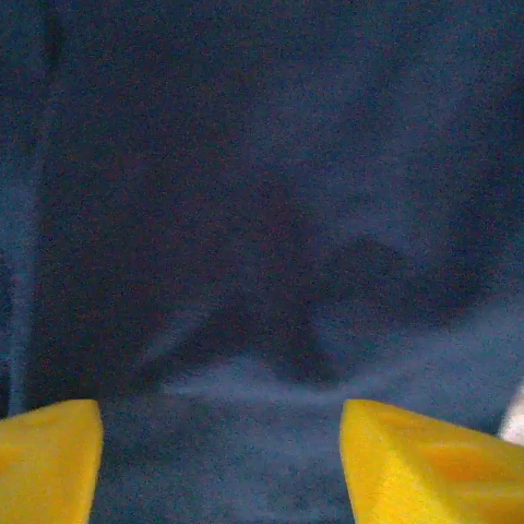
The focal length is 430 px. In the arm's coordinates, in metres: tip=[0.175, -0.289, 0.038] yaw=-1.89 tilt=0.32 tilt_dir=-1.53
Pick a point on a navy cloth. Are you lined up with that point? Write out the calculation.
Navy cloth: pixel (222, 221)
Where the gripper would land: (197, 375)
Error right in the image ≈ 0.007 m
Error up in the image ≈ 0.040 m
Image right, in the arm's axes = (cos(yaw), sin(yaw)) = (cos(-1.89), sin(-1.89)) = (-0.314, -0.949)
Image up, in the arm's axes = (-sin(yaw), cos(yaw)) = (0.949, -0.314)
Move = error right × image right + error up × image up = 0.007 × (-0.314, -0.949) + 0.040 × (0.949, -0.314) = (0.036, -0.019) m
Goal = tip + move = (0.175, -0.289) + (0.036, -0.019) = (0.211, -0.308) m
Distance to move = √(0.036² + (-0.019)²) = 0.041 m
Lined up (within 0.02 m)? 0.041 ≥ 0.02, so no
